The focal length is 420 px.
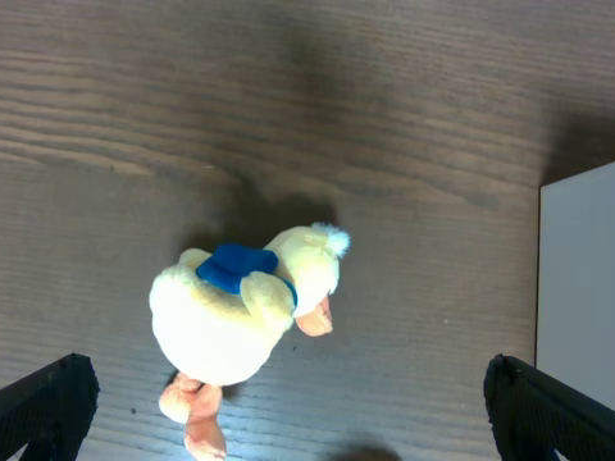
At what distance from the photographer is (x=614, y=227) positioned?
0.764ft

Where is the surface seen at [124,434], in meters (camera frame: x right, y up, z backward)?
(-0.117, -0.131, -0.259)

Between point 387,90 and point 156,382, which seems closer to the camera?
point 156,382

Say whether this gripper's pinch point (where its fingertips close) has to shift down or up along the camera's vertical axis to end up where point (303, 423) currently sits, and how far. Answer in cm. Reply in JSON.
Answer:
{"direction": "down", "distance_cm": 9.3}

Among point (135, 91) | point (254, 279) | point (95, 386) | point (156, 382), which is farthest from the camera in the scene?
point (135, 91)

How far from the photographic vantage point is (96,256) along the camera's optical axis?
10.63 inches

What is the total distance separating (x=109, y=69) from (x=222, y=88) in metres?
0.081

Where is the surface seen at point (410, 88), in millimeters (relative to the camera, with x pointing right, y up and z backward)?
(75, 103, -308)

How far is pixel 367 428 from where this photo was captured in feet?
0.906

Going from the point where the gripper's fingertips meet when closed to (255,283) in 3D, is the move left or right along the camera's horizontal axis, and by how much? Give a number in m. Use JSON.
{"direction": "left", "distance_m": 0.019}

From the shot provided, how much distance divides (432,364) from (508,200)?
12.9 cm

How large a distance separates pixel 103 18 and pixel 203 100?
95 millimetres

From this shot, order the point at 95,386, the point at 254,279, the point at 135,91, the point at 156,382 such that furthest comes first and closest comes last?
the point at 135,91
the point at 156,382
the point at 254,279
the point at 95,386

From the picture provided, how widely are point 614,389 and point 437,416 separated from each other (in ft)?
0.336

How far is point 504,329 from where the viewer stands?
29.4 centimetres

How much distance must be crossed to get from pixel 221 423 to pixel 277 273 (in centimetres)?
11.5

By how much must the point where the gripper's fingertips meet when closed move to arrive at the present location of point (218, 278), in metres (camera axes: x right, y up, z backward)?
(-0.043, 0.007, -0.132)

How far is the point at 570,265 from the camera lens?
0.263 m

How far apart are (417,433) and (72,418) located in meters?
0.249

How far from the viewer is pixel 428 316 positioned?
28.9cm

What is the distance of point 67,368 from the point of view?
3.28 inches

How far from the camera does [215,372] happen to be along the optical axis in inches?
8.61

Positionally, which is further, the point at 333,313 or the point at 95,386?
the point at 333,313

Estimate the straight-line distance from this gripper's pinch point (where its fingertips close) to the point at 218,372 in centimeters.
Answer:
13.7

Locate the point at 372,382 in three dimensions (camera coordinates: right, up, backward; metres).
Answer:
(0.043, -0.101, -0.280)

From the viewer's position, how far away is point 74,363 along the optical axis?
86 millimetres

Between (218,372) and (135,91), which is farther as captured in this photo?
(135,91)
